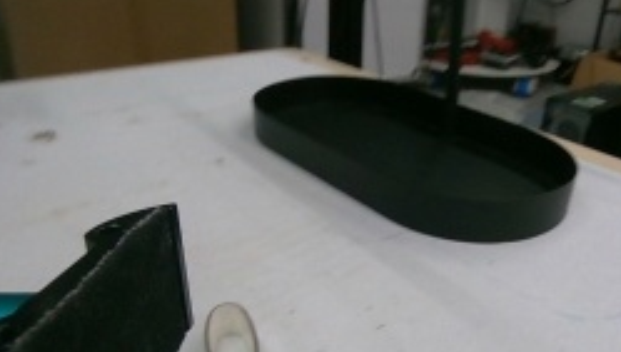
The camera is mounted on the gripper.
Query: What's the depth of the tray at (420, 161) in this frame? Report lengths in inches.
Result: 17.1
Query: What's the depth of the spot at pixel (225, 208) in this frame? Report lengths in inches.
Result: 14.6
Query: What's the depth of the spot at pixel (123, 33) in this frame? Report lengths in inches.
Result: 72.1
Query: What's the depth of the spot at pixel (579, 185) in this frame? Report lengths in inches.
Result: 16.0
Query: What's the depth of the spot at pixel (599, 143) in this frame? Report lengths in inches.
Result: 63.3
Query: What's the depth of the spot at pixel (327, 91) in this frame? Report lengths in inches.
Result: 21.7
